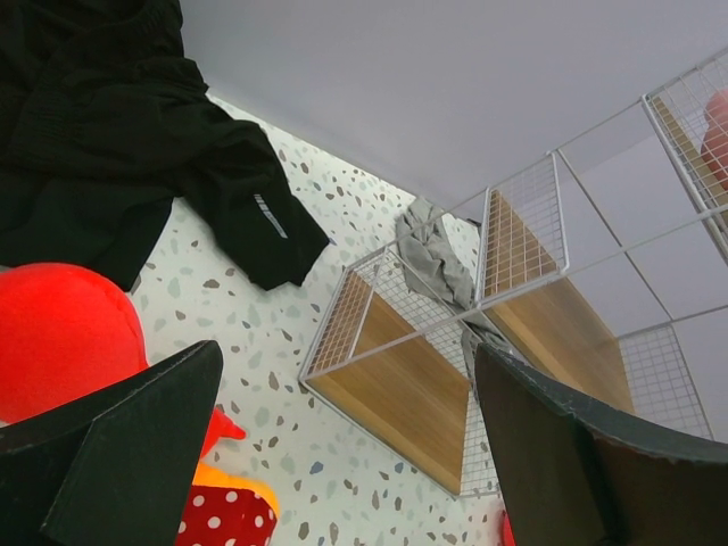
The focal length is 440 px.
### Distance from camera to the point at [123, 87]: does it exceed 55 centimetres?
no

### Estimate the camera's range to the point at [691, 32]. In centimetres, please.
67.1

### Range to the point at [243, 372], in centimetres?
45.8

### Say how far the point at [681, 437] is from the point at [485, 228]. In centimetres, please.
38.2

